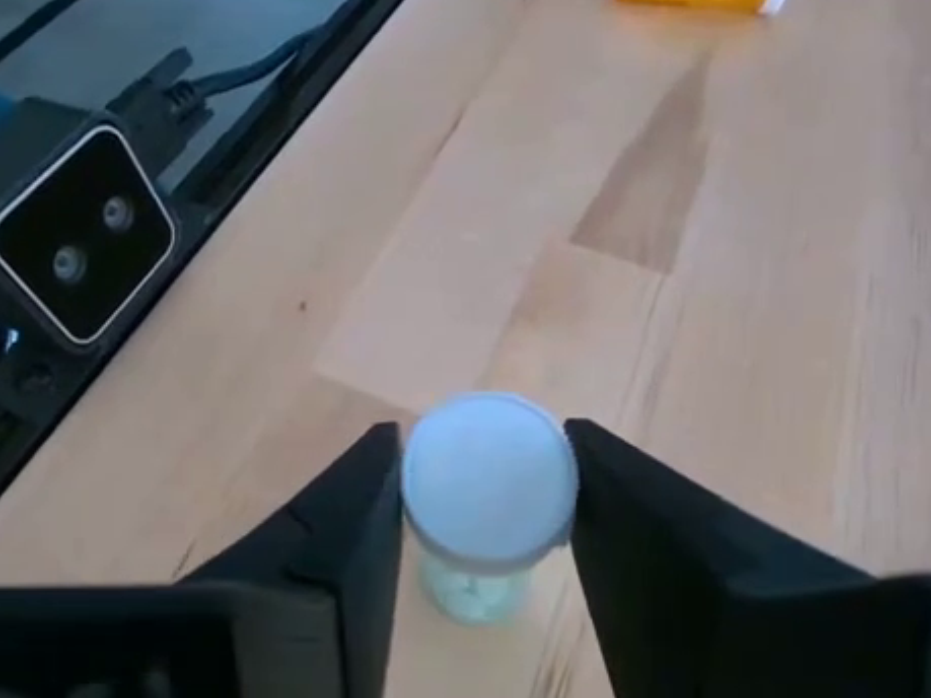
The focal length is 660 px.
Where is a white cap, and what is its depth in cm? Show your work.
Location: (487, 469)
Edges: (489, 392), (489, 573)
Apparent size = 573 - 392 = 181 px
Actual size ~ 2.6 cm
Distance = focal length * actual size / apparent size = 660 * 2.6 / 181 = 9.5 cm
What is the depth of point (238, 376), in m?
0.174
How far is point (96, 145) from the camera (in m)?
0.152
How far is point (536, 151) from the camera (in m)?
0.219
